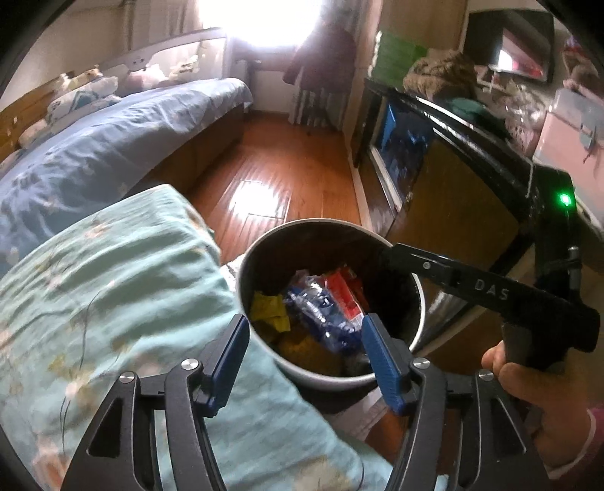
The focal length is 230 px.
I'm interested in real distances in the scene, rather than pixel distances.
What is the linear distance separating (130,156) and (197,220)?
1.786ft

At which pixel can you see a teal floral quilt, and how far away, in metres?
(113, 302), 0.165 metres

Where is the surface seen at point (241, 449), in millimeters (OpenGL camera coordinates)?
(-44, -127, -115)

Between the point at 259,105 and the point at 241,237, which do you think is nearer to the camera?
the point at 241,237

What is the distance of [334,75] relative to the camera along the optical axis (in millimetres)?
1540

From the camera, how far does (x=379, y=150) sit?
3.155 ft

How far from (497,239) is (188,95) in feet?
4.013

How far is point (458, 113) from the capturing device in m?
0.517

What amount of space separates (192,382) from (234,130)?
1742mm

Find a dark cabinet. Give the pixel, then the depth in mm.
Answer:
(453,181), 384 mm

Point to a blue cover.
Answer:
[94,151]

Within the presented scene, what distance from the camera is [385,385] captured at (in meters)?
0.077

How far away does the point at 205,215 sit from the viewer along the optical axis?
1004 millimetres

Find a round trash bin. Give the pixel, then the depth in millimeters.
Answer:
(260, 246), 271 millimeters

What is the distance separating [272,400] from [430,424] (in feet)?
0.411

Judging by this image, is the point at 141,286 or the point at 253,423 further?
the point at 141,286

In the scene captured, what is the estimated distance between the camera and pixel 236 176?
4.144ft

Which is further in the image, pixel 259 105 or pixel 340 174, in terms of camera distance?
pixel 259 105

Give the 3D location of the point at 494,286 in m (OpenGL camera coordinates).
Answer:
(0.156, -0.022, -0.149)

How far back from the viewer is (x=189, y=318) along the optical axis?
0.173 m

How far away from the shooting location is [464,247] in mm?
350
